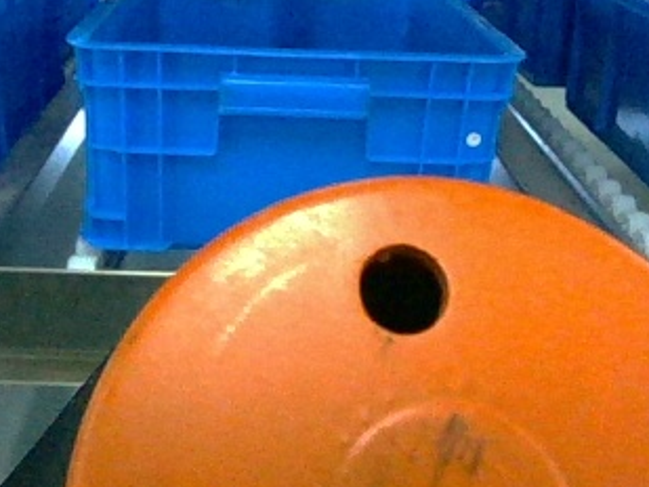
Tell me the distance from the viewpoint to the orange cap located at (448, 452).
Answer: 72 millimeters
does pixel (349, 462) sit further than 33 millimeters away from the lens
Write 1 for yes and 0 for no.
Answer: 1
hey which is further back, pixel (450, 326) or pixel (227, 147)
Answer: Pixel (227, 147)
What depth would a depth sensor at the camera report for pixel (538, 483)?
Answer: 72 millimeters
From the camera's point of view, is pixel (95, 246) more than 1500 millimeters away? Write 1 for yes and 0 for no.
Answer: 0
